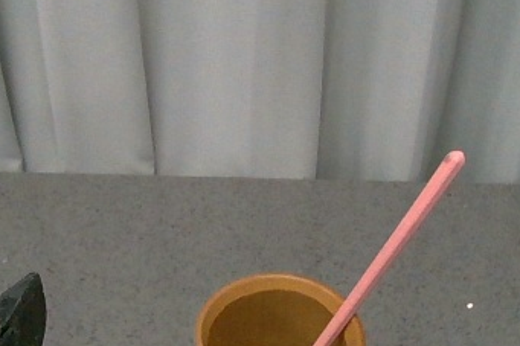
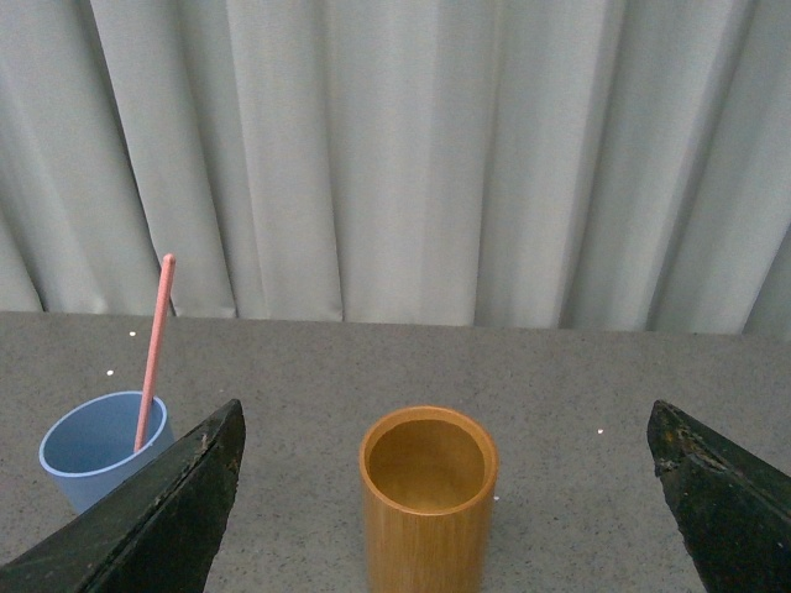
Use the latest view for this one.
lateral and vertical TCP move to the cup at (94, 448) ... 0.238 meters left, then 0.212 meters down.
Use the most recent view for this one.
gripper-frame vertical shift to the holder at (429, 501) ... 0.226 meters down.
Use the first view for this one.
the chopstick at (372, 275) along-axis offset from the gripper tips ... 0.136 meters.
